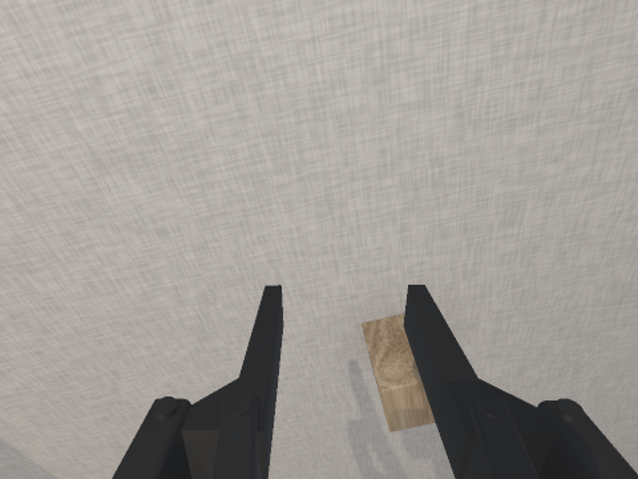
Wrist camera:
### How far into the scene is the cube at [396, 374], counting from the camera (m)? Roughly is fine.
about 0.23 m

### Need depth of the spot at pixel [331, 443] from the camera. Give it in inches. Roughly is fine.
about 14 in

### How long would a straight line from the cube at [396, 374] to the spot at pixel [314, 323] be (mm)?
about 61 mm

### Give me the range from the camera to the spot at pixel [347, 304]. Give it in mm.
about 253 mm

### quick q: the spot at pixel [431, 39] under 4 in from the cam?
no

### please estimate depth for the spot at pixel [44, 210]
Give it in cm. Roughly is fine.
about 19 cm

